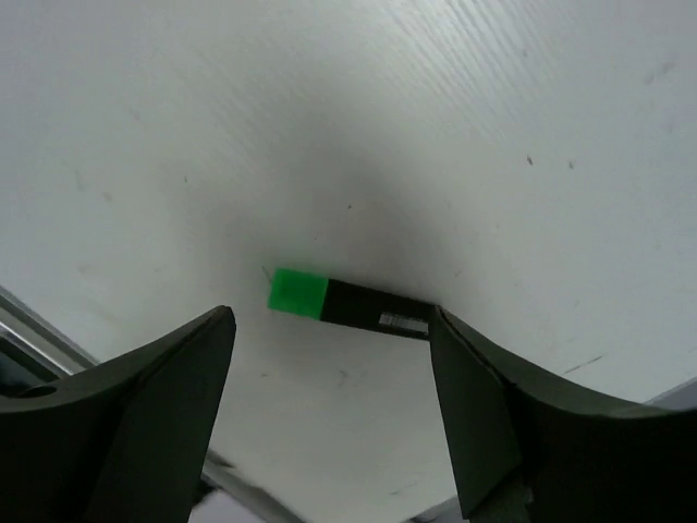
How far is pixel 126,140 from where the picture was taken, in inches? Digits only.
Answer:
9.0
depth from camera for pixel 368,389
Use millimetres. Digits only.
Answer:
296
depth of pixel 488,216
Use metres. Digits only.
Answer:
0.237
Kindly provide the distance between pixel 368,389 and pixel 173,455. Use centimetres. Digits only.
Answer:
20.9
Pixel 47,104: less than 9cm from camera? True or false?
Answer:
false
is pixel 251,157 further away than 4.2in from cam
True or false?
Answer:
true
